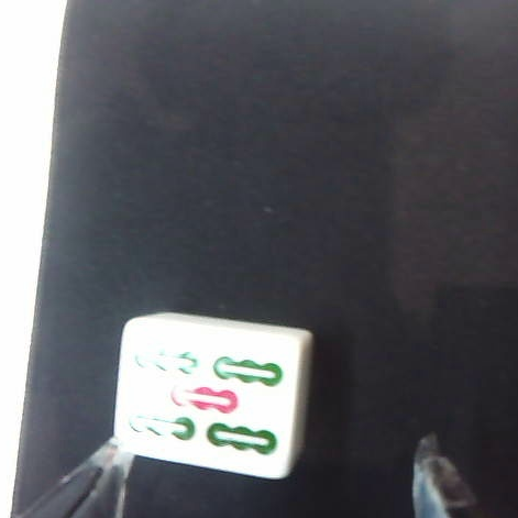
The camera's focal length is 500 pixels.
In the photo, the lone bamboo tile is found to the left of the gripper.
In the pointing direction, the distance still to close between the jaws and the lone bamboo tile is 27 millimeters.
